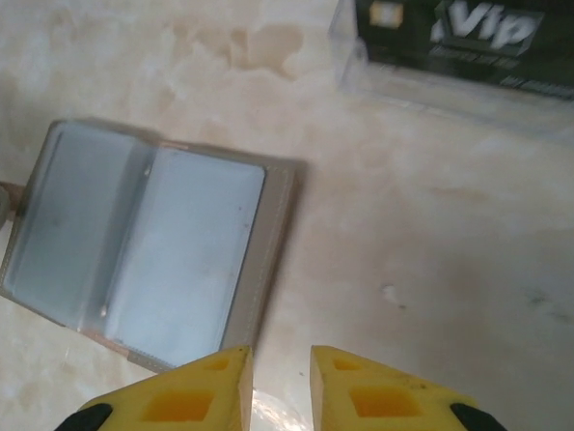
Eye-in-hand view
### From the card holder at x=146, y=250, how far is the dark credit card at x=473, y=28? Round it.
Close to 16 cm.

### What distance is the table at x=434, y=275 from the camera at? Round it.
Roughly 14 cm.

### Find the depth of the surface at x=73, y=309. Round it.
Estimated at 18 cm.

### which one closer to camera, the card holder at x=146, y=250 or the dark credit card at x=473, y=28?
It looks like the dark credit card is nearer.

